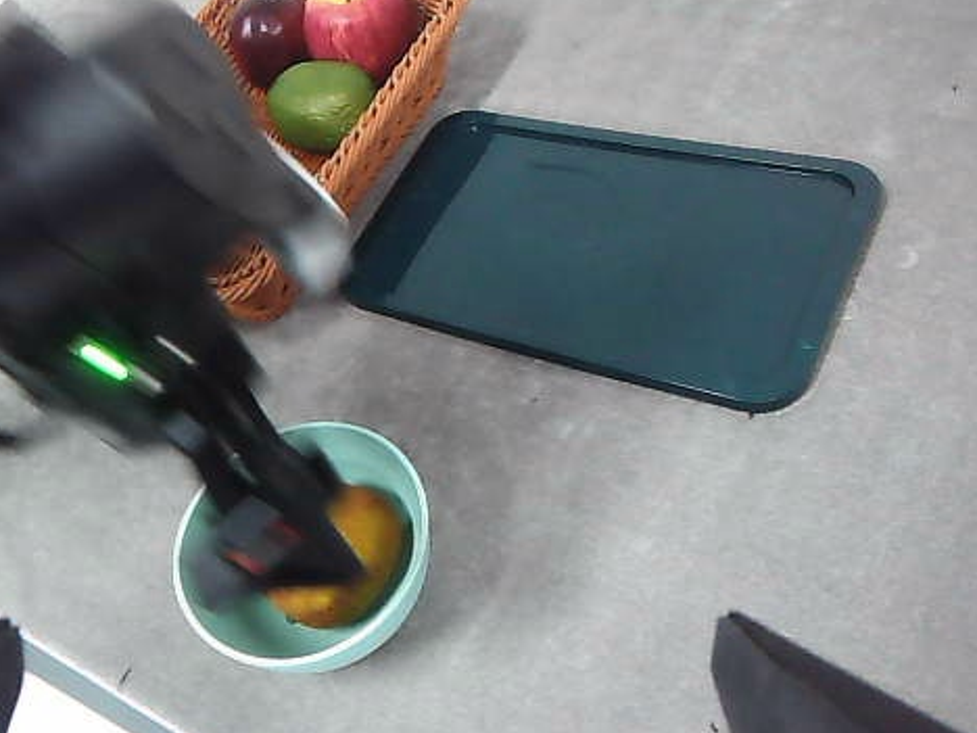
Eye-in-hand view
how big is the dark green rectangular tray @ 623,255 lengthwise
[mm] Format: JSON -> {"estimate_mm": 270}
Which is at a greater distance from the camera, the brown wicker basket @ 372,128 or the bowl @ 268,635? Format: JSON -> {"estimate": "brown wicker basket"}
